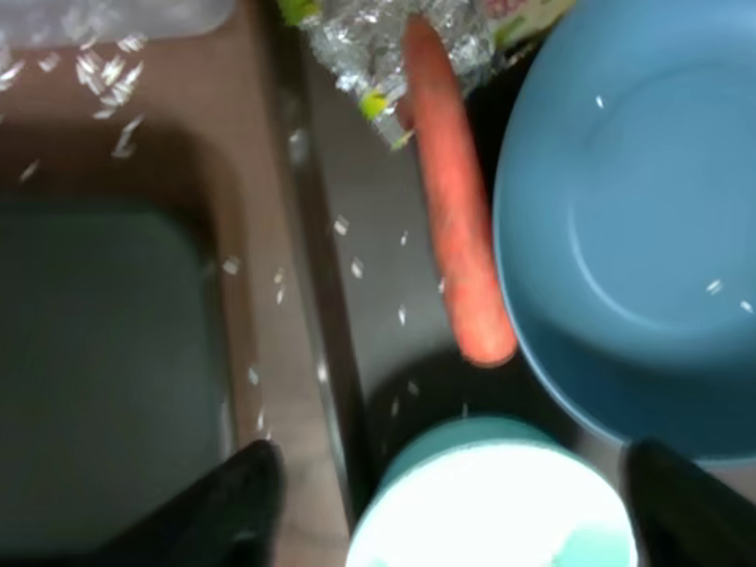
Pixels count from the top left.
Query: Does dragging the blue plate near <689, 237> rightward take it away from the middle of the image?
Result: yes
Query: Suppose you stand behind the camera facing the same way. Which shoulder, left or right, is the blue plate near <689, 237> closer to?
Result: right
